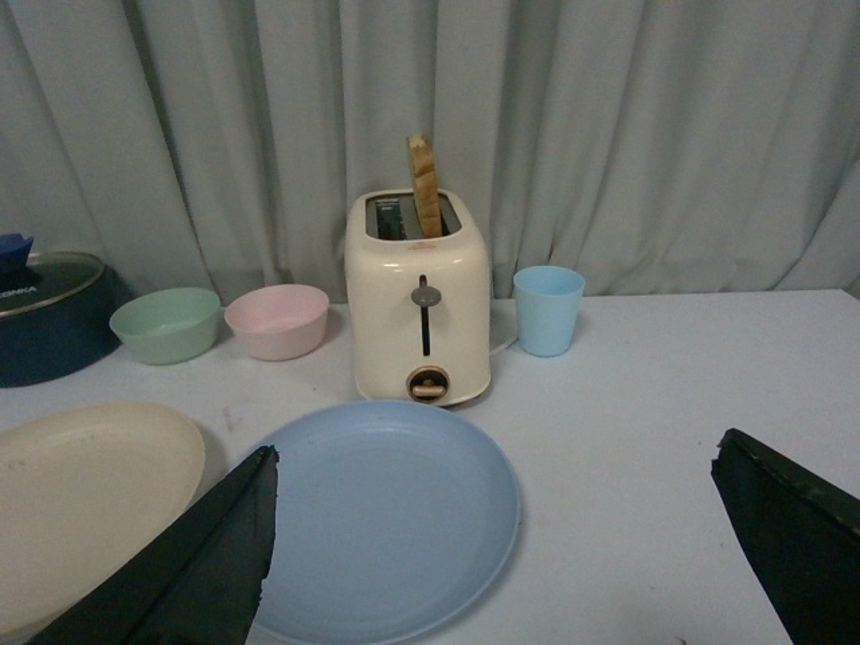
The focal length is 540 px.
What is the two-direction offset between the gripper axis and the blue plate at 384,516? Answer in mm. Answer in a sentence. Slide 43 mm to the left and 257 mm down.
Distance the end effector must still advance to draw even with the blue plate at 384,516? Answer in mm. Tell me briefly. Roughly 204 mm.
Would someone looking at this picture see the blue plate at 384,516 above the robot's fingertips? No.
